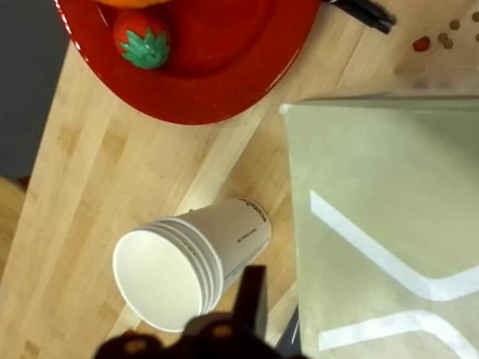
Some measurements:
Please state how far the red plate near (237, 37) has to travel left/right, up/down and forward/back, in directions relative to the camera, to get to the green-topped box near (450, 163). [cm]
right: 10.6 centimeters; down: 12.4 centimeters; back: 19.2 centimeters
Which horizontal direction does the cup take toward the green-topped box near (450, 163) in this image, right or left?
right
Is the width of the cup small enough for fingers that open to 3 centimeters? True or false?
false
